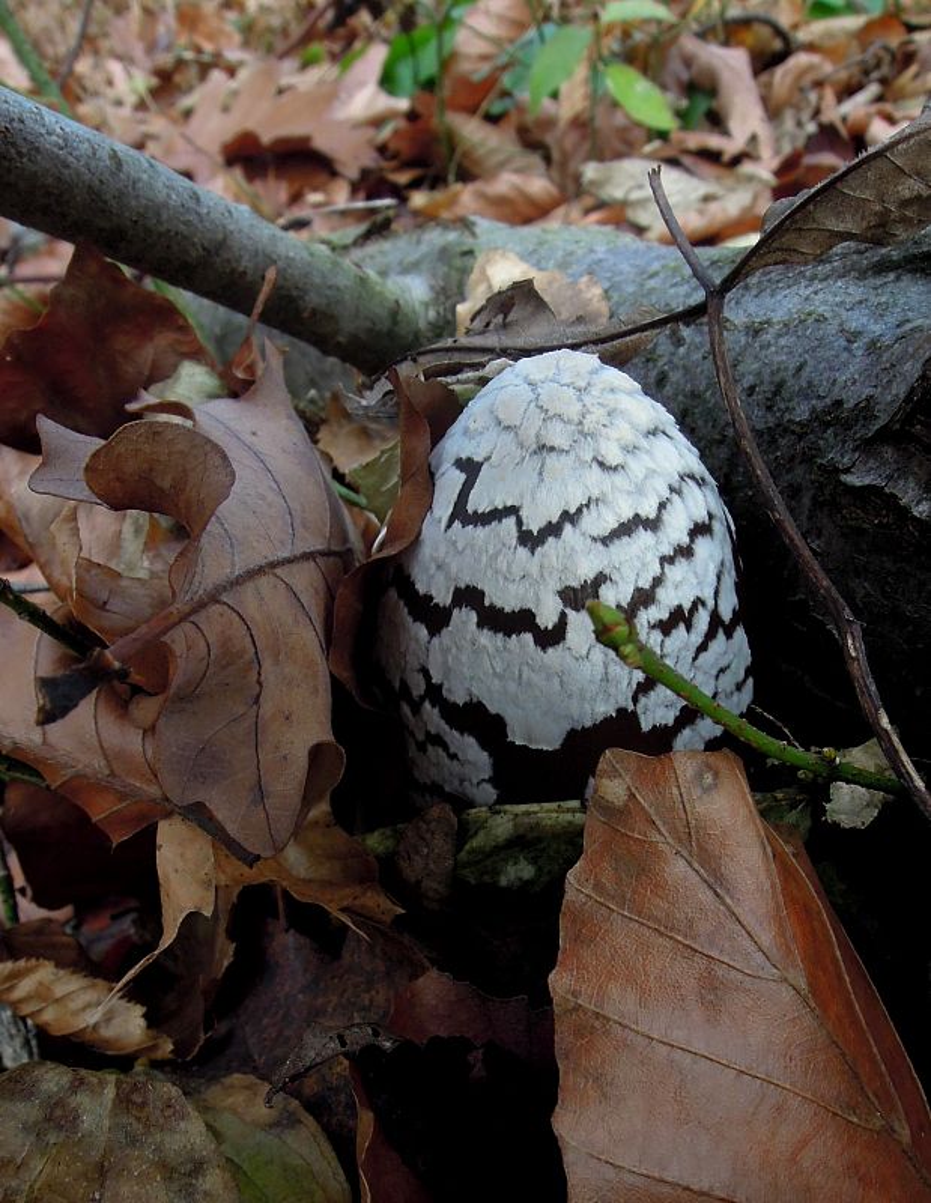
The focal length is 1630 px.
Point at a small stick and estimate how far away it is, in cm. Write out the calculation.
Pixel: (719, 713)
Edges: (587, 608), (903, 791)
Apparent span = √((903 − 587)² + (791 − 608)²) = 365 px
Physical span ≈ 4.9 cm
Depth = focal length × physical span / apparent span = 1630 × 4.9 / 365 = 21.9 cm
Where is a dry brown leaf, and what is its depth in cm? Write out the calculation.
Pixel: (230, 605)
Edges: (208, 402), (262, 853)
Apparent span = √((262 − 208)² + (853 − 402)²) = 454 px
Physical span ≈ 6.8 cm
Depth = focal length × physical span / apparent span = 1630 × 6.8 / 454 = 24.4 cm
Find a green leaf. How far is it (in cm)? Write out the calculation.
Pixel: (557, 62)
Edges: (530, 110), (581, 26)
Apparent span = √((581 − 530)² + (110 − 26)²) = 98 px
Physical span ≈ 3.1 cm
Depth = focal length × physical span / apparent span = 1630 × 3.1 / 98 = 51.6 cm
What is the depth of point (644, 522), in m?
0.254
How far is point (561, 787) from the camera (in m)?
0.266
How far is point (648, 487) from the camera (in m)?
0.256
